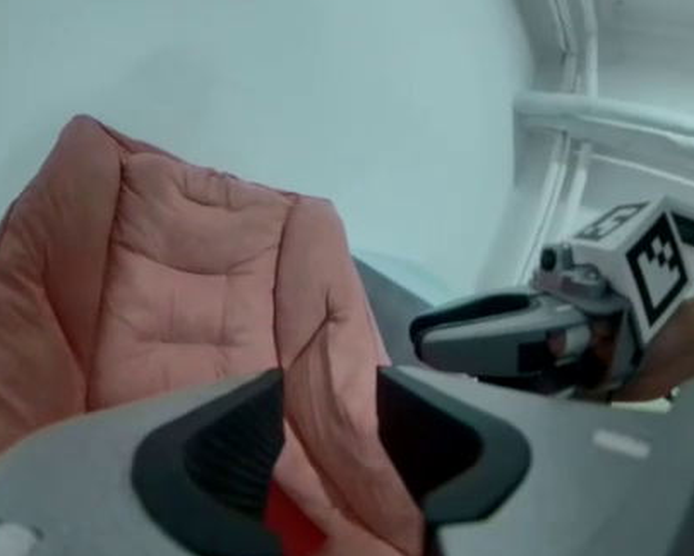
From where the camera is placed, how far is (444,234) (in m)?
1.358

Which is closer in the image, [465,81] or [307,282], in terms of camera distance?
[307,282]

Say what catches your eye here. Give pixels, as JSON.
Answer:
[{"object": "book", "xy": [297, 539]}]

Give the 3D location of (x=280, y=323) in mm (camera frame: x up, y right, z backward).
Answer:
(-97, -138, -528)

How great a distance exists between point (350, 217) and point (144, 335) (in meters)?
0.711

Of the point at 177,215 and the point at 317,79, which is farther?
the point at 317,79

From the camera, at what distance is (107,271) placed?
32.3cm

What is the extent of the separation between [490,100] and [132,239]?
1.733m

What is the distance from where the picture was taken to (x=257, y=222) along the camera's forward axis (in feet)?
1.670

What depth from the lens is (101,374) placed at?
285 millimetres

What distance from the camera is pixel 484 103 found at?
115.5 centimetres

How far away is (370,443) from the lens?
34.8cm

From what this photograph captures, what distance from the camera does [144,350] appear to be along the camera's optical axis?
0.355 meters

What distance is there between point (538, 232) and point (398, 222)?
1186 millimetres

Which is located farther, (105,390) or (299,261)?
(299,261)

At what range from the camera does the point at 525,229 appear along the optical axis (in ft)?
5.855

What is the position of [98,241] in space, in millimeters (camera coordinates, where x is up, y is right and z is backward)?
(48, -383, -295)

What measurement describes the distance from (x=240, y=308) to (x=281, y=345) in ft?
0.377
